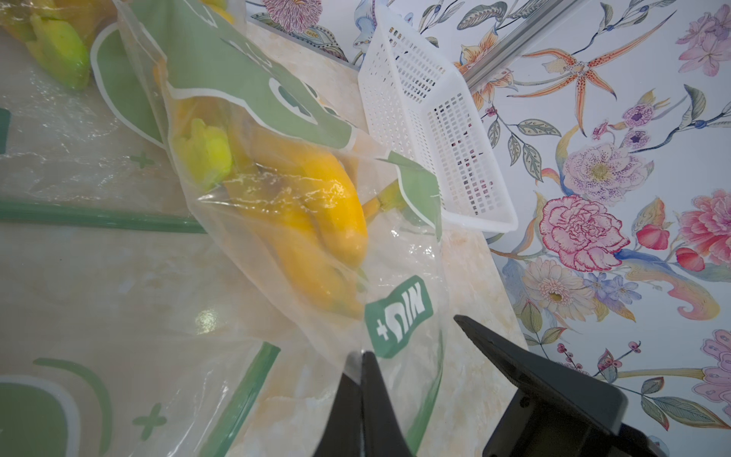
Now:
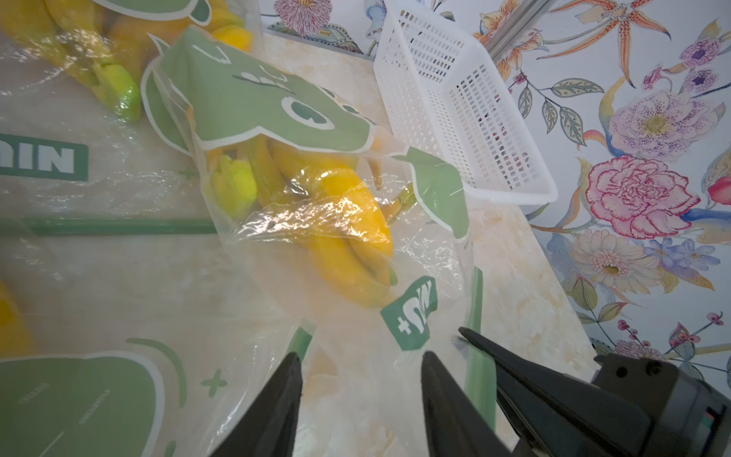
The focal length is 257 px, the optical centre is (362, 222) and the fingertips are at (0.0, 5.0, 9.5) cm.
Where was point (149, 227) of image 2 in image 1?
[84, 218]
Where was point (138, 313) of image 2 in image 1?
[55, 324]
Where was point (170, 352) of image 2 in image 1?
[93, 378]
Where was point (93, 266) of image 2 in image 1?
[0, 259]
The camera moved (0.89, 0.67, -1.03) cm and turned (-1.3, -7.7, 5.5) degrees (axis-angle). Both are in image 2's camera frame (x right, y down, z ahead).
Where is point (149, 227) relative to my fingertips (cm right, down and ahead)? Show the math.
In image 1: (84, 218)
Lens distortion: small
Corrected for the turn = (84, 218) rotated by (1.3, 7.7, -5.5) degrees = (150, 235)
Shift in y = 235 - 227 = 8 px, too small to triangulate
Depth by eye ≈ 21.7 cm
Right of the camera = (x - centre x) * depth / focal length = (149 - 362) * 21.7 / 257 = -18.0 cm
Down from the camera = (y - centre y) * depth / focal length = (227 - 222) * 21.7 / 257 = 0.4 cm
Offset = (right, down, depth) - fingertips = (-18.0, 0.4, 21.7) - (0.0, 5.0, 9.5) = (-18.0, -4.6, 12.2) cm
Between the fingers? no
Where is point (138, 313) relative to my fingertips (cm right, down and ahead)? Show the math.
In image 1: (55, 324)
Lens distortion: small
Corrected for the turn = (55, 324) rotated by (1.3, 7.7, -5.5) degrees = (139, 328)
Shift in y = 328 - 313 = 15 px
Pixels from centre = 328 - 222 = 106 px
Depth = (focal length * move down - pixels from centre * move ahead) / shift = (257 * 0.67 - 106 * (-1.03)) / 15 = (172.19 - (-109.18)) / 15 = 281.37 / 15 = 18.8 cm
Right of the camera ≈ -16.5 cm
Down from the camera ≈ 6.3 cm
Offset = (right, down, depth) - fingertips = (-16.5, 6.3, 18.8) - (0.0, 5.0, 9.5) = (-16.5, 1.3, 9.3) cm
Between the fingers? no
